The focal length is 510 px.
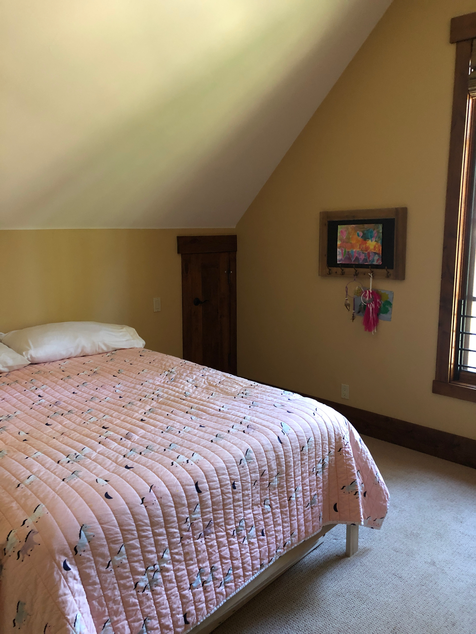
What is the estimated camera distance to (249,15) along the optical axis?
7.93ft

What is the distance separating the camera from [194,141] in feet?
10.2

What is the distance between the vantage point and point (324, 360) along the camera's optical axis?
3744 millimetres

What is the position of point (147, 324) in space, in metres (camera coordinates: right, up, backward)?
(-0.67, -0.06, -3.79)

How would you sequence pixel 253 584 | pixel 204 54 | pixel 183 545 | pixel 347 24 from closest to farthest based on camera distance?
1. pixel 183 545
2. pixel 253 584
3. pixel 204 54
4. pixel 347 24

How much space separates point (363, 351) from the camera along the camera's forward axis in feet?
11.5

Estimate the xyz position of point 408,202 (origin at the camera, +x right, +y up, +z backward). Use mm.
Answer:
(1057, 708, -3150)

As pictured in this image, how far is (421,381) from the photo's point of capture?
10.6 feet

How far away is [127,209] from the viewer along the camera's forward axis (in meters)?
3.40

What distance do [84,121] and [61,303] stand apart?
1256 millimetres

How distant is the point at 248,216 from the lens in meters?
4.15

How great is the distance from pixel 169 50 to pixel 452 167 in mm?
1691

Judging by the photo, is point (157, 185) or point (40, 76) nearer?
point (40, 76)

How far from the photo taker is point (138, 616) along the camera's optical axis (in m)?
1.43

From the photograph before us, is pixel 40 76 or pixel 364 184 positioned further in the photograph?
pixel 364 184

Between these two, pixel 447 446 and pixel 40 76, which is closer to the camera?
pixel 40 76

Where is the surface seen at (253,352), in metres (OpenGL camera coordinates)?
(0.13, -0.30, -4.29)

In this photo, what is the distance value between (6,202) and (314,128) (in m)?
2.09

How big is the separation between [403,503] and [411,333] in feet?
3.49

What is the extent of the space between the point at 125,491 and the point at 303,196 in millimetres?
2745

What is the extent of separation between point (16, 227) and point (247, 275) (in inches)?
72.7

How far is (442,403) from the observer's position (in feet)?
10.3

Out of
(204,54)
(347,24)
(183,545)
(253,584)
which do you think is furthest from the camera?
(347,24)
